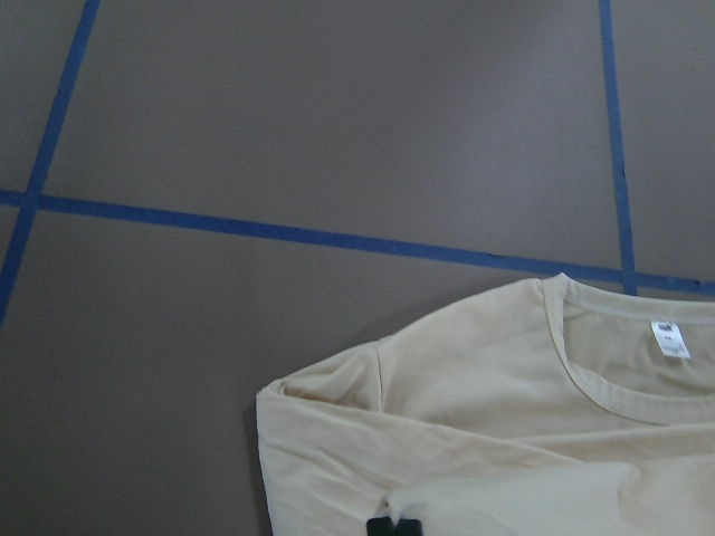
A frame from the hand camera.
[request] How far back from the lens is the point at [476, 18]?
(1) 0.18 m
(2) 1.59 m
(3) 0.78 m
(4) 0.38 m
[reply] 4
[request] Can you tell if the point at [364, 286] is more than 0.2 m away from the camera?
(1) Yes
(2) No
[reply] 1
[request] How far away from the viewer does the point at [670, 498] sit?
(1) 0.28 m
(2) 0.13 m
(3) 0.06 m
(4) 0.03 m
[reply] 1
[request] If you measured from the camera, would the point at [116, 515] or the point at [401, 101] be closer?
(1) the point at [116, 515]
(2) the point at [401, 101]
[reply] 1
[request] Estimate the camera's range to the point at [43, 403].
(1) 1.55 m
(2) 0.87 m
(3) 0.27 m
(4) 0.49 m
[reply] 3
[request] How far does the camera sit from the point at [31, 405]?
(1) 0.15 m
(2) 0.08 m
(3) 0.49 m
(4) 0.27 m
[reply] 4
